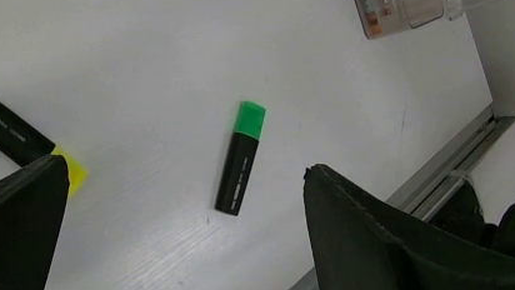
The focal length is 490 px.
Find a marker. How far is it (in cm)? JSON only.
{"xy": [245, 136], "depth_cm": 45.1}
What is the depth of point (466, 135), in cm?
71.1
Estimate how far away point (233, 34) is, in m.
0.474
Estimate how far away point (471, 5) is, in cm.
71.8
